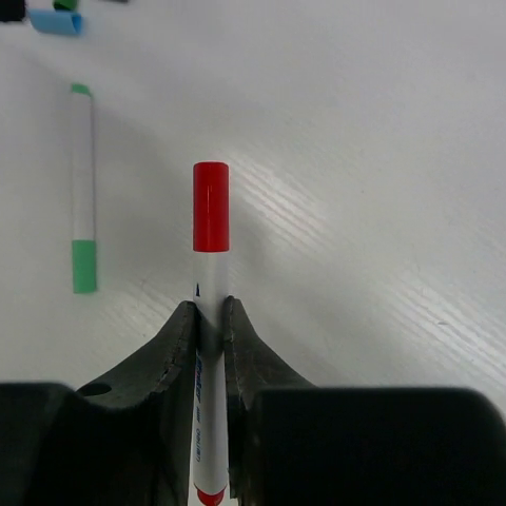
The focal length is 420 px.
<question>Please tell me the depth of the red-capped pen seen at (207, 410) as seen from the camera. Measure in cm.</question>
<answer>around 13.9 centimetres</answer>
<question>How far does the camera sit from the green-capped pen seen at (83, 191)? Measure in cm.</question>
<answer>around 23.6 centimetres</answer>
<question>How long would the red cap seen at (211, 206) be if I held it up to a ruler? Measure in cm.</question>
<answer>around 3.1 centimetres</answer>
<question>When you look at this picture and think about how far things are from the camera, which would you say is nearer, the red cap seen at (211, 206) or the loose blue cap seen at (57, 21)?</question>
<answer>the red cap</answer>
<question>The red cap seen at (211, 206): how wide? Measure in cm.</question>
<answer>around 1.2 centimetres</answer>
